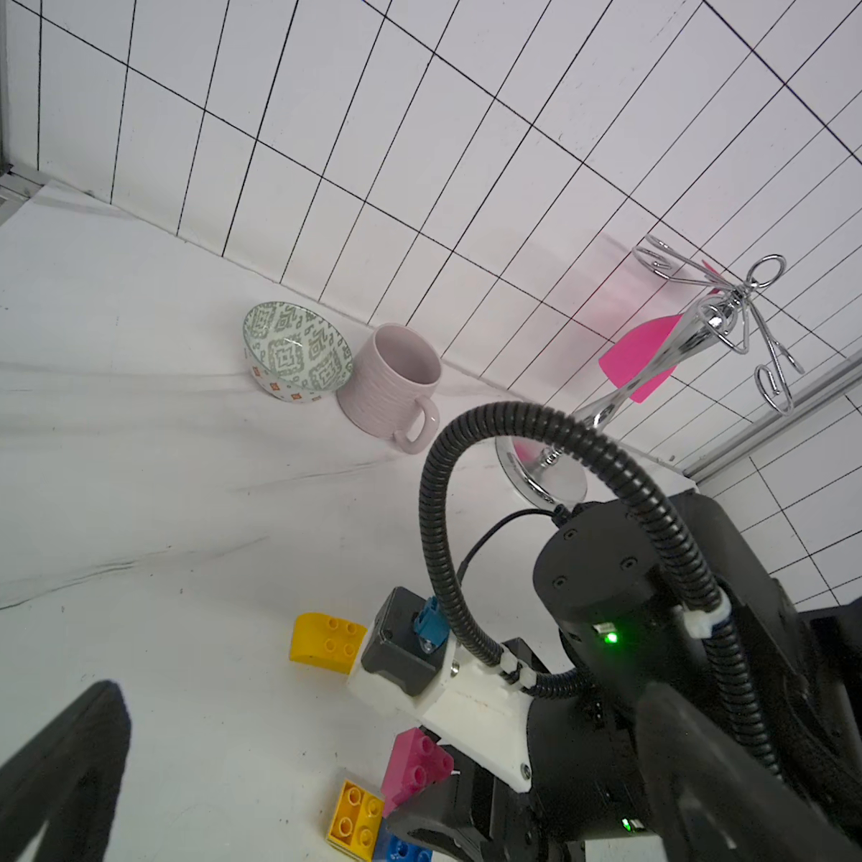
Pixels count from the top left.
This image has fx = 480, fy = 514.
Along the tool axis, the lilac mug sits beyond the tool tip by 40.2 cm.
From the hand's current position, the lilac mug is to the right.
